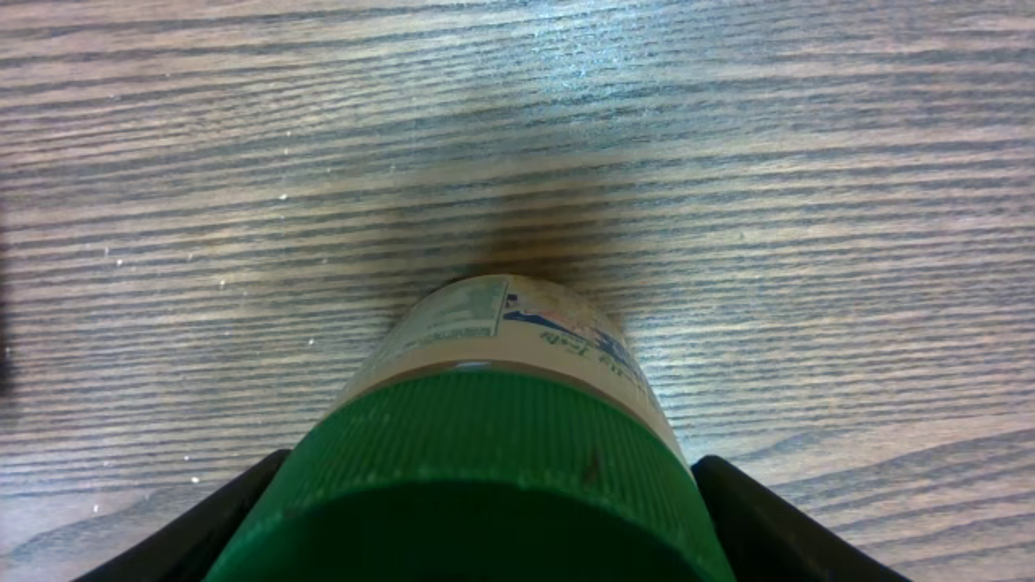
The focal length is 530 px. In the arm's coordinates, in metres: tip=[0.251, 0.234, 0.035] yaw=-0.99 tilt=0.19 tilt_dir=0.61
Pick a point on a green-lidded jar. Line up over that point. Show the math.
Green-lidded jar: pixel (487, 468)
Spot straight below the gripper: (514, 383)
Gap right in the picture ≈ -0.001 m
Gap up in the picture ≈ 0.026 m (measured parallel to the ground, though from here the point appears below the landing spot)
Picture right, in the arm's axes = (cos(yaw), sin(yaw)) = (cos(-0.99), sin(-0.99)) = (0.549, -0.836)
Picture up, in the arm's axes = (-sin(yaw), cos(yaw)) = (0.836, 0.549)
Move = gap right * picture right + gap up * picture up = -0.001 * (0.549, -0.836) + 0.026 * (0.836, 0.549) = (0.021, 0.015) m
Target = tip + move = (0.251, 0.234) + (0.021, 0.015) = (0.272, 0.249) m
Length of the move = sqrt(0.021^2 + 0.015^2) = 0.026 m
Lined up to begin with (within 0.02 m)? 0.026 >= 0.02, so no
